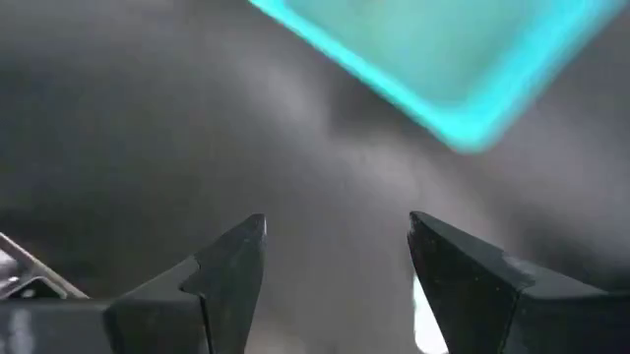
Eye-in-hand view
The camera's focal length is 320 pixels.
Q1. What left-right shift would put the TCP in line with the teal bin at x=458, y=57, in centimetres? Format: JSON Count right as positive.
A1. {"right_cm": 10}

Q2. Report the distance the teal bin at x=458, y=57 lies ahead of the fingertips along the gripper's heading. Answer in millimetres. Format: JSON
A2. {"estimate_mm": 154}

